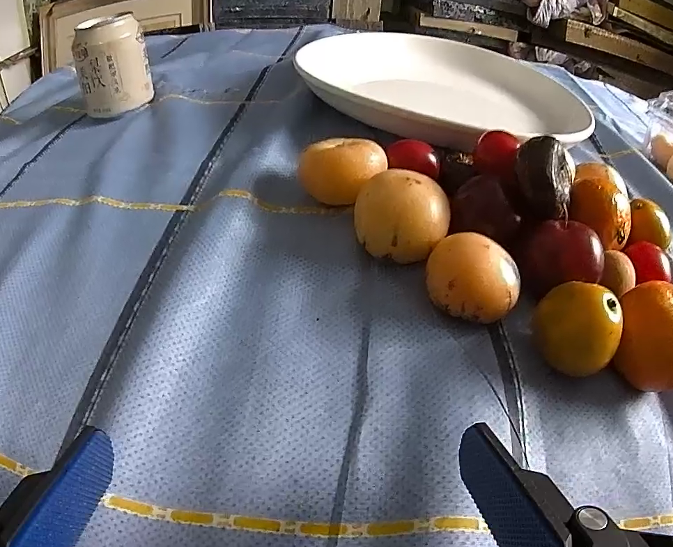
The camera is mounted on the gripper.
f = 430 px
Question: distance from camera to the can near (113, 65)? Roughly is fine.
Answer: The depth is 29 centimeters.

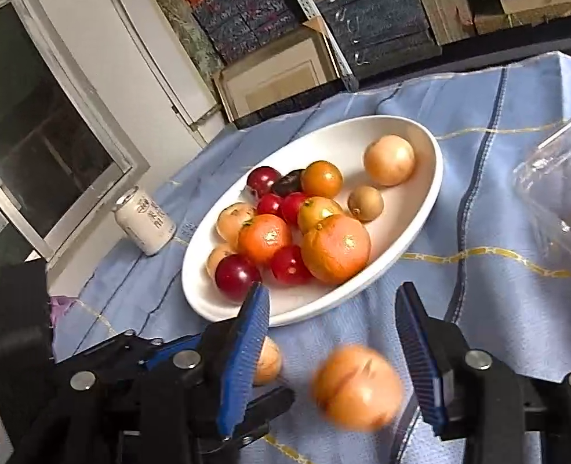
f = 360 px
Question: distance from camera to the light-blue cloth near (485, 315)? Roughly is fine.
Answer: The depth is 17 centimeters.

